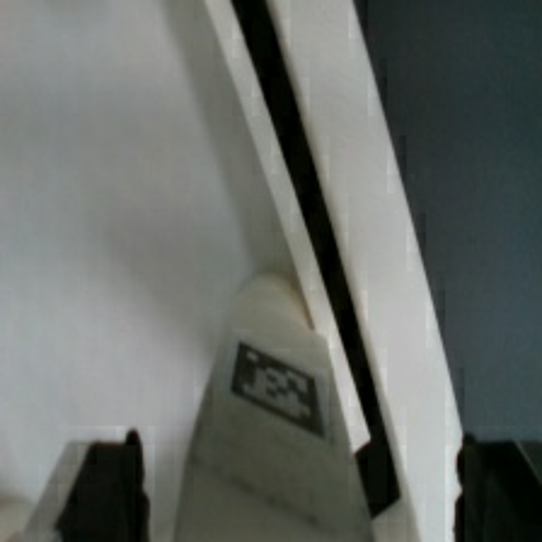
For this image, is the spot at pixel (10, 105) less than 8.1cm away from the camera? No.
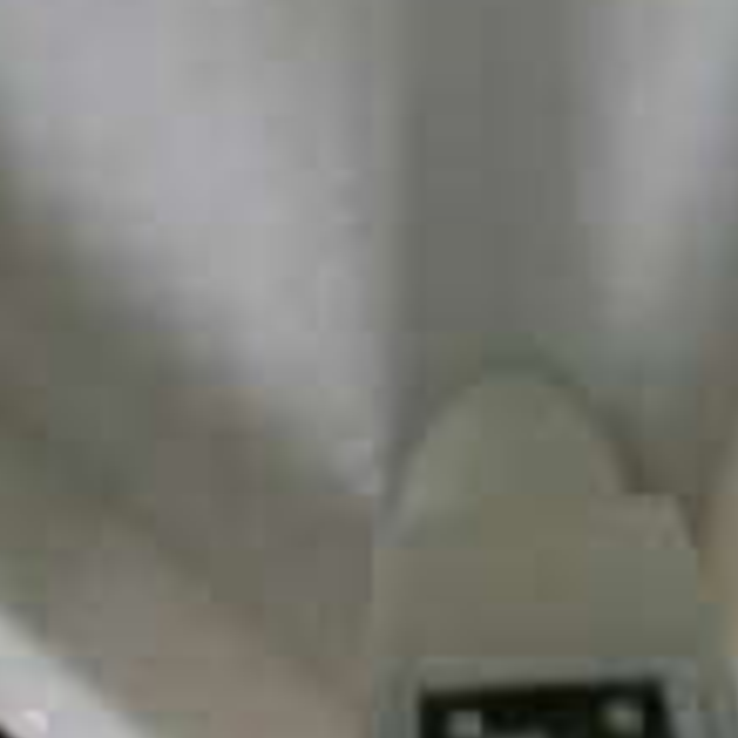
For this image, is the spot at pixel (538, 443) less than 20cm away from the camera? Yes.
